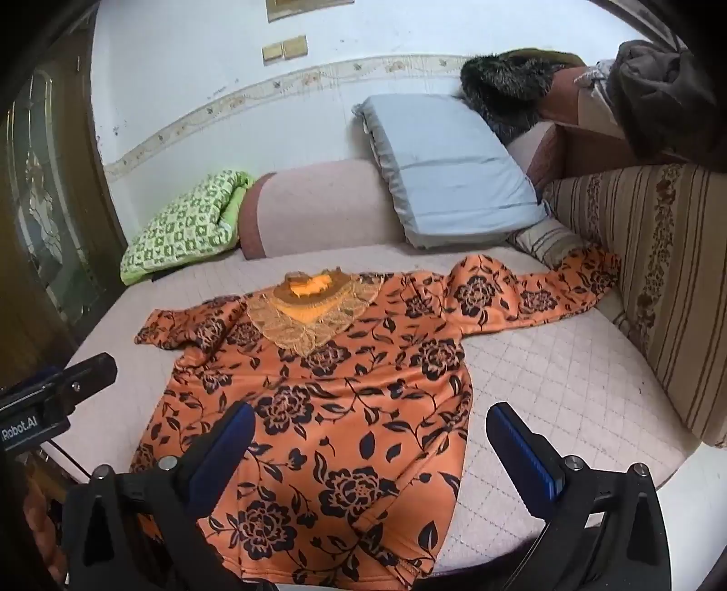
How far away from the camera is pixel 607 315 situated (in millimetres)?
403

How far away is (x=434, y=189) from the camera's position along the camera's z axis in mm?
616

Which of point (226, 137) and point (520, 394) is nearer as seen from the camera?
point (520, 394)

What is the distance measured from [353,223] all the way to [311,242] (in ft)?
0.431

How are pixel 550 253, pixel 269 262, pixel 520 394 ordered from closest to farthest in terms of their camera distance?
pixel 520 394, pixel 550 253, pixel 269 262

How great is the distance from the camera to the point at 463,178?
23.92 inches

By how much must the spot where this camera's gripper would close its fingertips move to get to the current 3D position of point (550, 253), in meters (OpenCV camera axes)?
(0.433, -0.177, 0.419)

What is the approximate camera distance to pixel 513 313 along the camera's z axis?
1.425ft

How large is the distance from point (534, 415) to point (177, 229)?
1.112m

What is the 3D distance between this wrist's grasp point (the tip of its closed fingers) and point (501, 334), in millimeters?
363

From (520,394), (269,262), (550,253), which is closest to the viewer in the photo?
(520,394)

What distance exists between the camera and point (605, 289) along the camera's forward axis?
16.41 inches

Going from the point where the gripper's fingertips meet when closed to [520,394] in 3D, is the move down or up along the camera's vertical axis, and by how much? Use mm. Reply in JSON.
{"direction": "down", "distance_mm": 72}

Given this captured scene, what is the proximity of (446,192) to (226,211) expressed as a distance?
27.37 inches

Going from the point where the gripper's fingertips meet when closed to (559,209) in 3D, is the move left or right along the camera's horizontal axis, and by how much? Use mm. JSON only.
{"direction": "right", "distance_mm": 527}

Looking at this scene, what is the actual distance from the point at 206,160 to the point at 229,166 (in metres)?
0.116

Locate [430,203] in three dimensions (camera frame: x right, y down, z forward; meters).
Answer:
(0.153, -0.261, 0.618)

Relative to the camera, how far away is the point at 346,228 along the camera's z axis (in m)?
0.761

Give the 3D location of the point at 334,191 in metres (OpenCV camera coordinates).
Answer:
(-0.086, -0.339, 0.727)

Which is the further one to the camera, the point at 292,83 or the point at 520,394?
the point at 292,83

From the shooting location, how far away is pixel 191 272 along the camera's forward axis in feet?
2.595

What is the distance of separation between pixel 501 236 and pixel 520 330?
0.317m

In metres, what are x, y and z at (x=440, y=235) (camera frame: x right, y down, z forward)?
(0.176, -0.182, 0.624)

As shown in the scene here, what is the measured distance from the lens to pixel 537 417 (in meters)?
0.292

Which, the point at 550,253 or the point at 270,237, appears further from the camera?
the point at 270,237

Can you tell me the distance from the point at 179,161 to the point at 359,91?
78.7cm

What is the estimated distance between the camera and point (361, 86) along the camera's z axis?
28.85 inches
